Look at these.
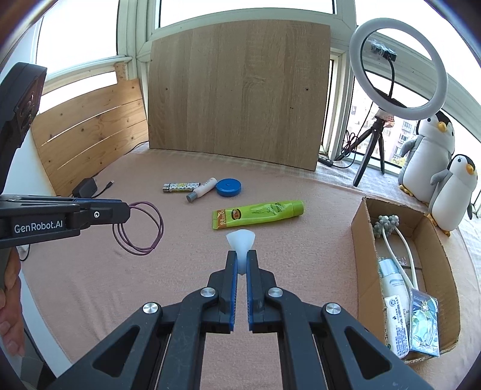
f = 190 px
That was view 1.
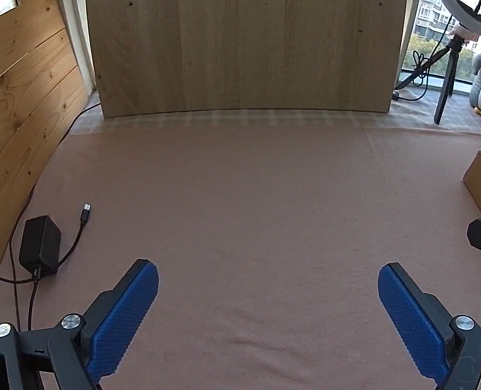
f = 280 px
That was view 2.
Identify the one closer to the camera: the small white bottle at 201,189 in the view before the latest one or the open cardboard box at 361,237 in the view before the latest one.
The open cardboard box is closer.
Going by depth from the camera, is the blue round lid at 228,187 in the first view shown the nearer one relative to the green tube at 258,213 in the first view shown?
no
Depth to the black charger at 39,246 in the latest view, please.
Close to 27.7 cm.
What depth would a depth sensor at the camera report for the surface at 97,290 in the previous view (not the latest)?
19.2 cm, roughly.
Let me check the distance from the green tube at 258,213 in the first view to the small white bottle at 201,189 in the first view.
About 12.4 cm.
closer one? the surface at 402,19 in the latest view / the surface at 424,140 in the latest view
Should be the surface at 402,19 in the latest view.
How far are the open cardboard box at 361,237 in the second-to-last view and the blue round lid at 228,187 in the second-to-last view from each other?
Best guess: 25.7 cm.
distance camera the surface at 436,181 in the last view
Depth: 36.9 cm.
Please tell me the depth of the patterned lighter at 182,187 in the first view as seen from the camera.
It's 37.0 cm away.
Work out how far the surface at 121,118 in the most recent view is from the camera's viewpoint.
51.1 cm, roughly.
